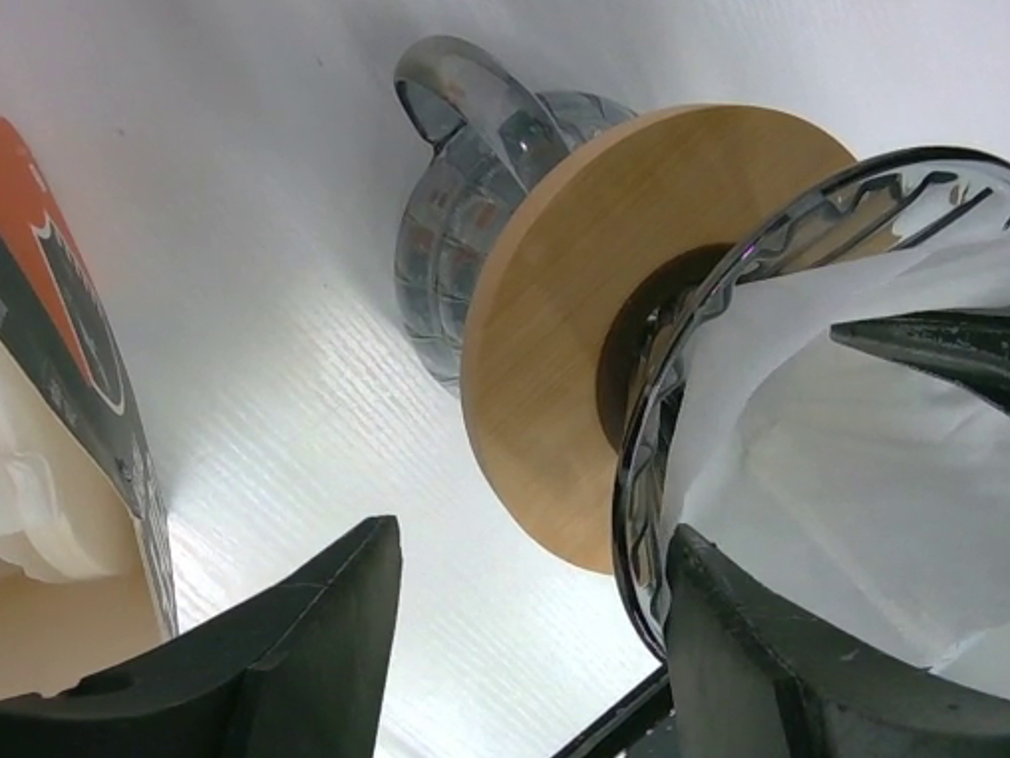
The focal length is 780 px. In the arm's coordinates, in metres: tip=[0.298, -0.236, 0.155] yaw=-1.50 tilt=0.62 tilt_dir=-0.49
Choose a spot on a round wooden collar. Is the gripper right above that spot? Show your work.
Round wooden collar: pixel (674, 184)
Going straight down, the gripper lands at: (386, 368)
Offset right in the image ≈ 0.046 m
Offset up in the image ≈ 0.064 m
Image right, in the arm's axes = (cos(yaw), sin(yaw)) = (cos(-1.50), sin(-1.50)) = (0.071, -0.997)
Image up, in the arm's axes = (-sin(yaw), cos(yaw)) = (0.997, 0.071)
Move = offset right * image right + offset up * image up = 0.046 * (0.071, -0.997) + 0.064 * (0.997, 0.071) = (0.067, -0.041) m
Goal = tip + move = (0.298, -0.236) + (0.067, -0.041) = (0.365, -0.277) m
Length of the move = sqrt(0.067^2 + (-0.041)^2) = 0.079 m
Lined up (within 0.02 m)? 0.079 >= 0.02, so no
